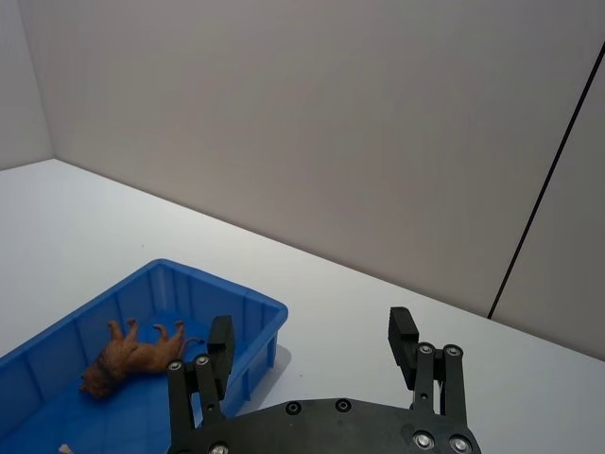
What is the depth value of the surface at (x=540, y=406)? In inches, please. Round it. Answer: 15
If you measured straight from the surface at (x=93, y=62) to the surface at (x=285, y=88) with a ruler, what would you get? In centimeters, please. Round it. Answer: 42
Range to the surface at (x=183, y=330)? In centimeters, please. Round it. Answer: 40
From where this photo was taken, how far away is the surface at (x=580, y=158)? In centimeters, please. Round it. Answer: 39
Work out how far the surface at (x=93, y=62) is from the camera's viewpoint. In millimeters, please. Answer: 695
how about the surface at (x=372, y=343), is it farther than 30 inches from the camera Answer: no
